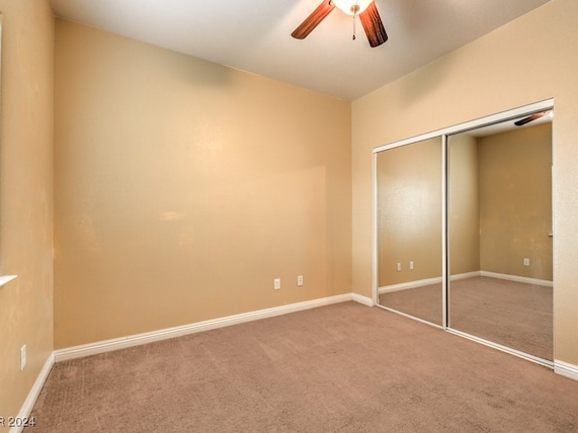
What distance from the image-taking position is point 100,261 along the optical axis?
268cm

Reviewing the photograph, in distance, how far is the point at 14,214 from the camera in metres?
1.73

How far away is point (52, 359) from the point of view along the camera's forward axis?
246 cm

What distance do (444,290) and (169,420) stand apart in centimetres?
268

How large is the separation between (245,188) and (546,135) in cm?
276

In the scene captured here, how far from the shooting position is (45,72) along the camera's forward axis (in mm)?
2280

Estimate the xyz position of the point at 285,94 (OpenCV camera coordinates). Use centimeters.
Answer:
(-3, -147, 365)

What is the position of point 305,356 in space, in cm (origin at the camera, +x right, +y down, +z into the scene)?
(14, 117, 253)

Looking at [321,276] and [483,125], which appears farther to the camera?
[321,276]

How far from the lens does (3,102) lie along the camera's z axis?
63.1 inches

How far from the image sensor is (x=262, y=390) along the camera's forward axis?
207 centimetres

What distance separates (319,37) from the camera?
2.71 metres

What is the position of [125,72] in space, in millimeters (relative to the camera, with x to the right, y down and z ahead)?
(-1465, -1294, 2773)

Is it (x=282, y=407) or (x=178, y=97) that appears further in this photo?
(x=178, y=97)

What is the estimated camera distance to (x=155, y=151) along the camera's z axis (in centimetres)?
289

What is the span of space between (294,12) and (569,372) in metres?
3.36

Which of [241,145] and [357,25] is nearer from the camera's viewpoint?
[357,25]

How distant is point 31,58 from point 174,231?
63.2 inches

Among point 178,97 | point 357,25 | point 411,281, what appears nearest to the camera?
point 357,25

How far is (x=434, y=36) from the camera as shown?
263 centimetres

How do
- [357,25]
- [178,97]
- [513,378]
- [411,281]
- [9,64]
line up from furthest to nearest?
[411,281] > [178,97] > [357,25] > [513,378] > [9,64]

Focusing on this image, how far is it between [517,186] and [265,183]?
99.6 inches

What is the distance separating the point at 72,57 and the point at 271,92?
187 cm
